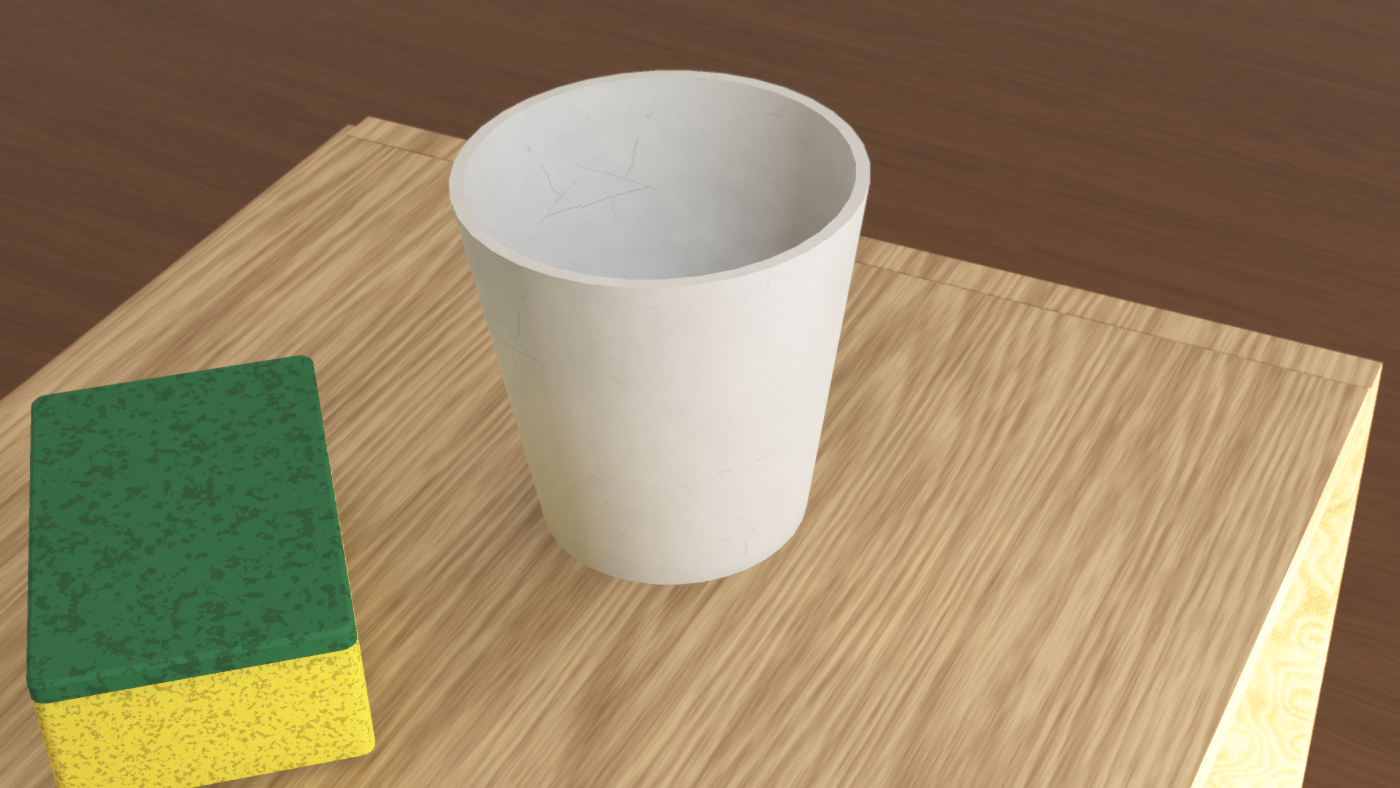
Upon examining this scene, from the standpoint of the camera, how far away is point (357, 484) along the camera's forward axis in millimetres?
531

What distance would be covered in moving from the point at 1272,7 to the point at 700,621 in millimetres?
1765

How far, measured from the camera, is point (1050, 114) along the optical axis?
195.6 cm

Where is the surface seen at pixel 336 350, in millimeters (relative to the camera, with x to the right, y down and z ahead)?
(-96, -11, 577)

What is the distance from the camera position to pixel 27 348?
1.710m

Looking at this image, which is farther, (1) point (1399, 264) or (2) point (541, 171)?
(1) point (1399, 264)

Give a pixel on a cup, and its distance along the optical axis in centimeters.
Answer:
(674, 369), 45.0 centimeters

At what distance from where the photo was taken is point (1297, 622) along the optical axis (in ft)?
1.971

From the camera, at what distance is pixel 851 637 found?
0.482m

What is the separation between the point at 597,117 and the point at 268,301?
0.136m

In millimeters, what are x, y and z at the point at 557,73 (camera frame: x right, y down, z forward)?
(-133, -300, 2046)

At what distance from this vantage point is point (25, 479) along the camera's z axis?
53.7 cm

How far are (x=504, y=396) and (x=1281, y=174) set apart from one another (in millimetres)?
1425

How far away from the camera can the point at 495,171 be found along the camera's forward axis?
1.604 feet

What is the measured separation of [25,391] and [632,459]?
18.7cm

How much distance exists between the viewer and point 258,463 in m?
0.479

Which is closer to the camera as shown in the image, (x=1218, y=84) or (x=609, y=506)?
(x=609, y=506)

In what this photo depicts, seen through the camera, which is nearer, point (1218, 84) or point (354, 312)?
point (354, 312)
